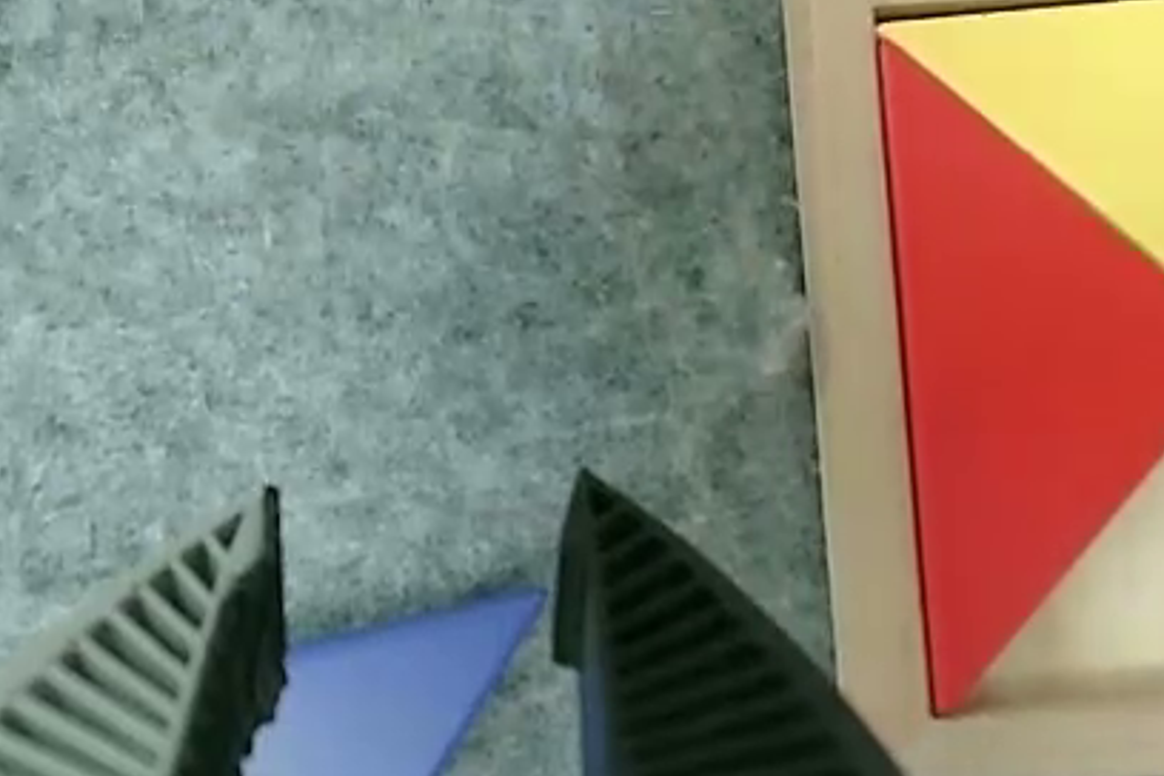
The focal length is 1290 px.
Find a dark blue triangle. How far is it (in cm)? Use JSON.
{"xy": [380, 723], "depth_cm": 17.5}
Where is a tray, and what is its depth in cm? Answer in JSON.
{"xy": [831, 315], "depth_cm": 18.0}
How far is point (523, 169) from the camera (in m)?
0.182
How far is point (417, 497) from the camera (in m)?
0.185
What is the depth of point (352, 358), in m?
0.185
